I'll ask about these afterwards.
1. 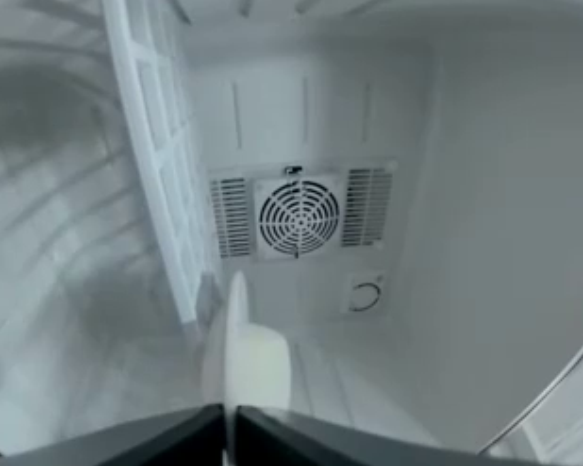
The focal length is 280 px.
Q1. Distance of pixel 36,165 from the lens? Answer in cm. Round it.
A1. about 18 centimeters

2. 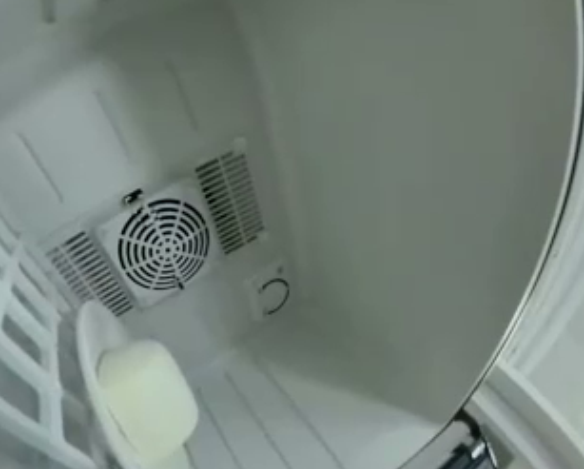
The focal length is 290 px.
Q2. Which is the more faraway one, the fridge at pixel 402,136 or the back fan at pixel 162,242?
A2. the back fan

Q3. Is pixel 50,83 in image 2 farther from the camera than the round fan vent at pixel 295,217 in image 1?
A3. no

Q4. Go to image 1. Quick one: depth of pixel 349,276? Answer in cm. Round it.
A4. about 34 centimeters

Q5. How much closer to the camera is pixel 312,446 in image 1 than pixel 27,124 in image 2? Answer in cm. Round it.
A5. 7 centimeters

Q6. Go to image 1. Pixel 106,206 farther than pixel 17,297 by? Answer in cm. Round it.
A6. about 8 centimeters

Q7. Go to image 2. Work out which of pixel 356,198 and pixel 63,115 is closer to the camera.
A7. pixel 63,115

